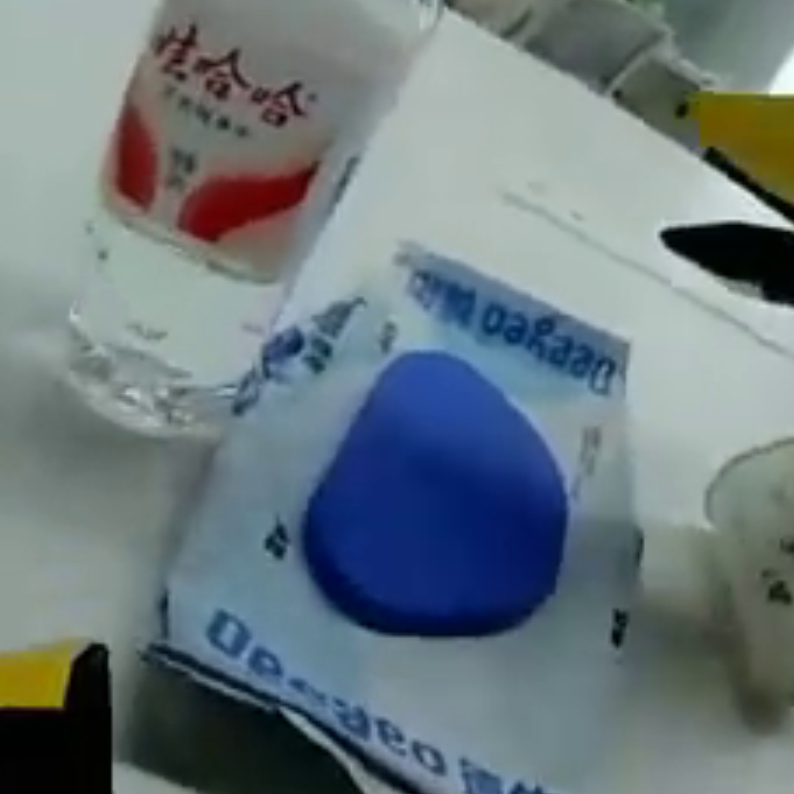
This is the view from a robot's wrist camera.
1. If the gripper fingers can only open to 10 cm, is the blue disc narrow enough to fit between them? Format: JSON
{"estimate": true}
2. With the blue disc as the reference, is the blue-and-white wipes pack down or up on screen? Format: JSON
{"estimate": "down"}
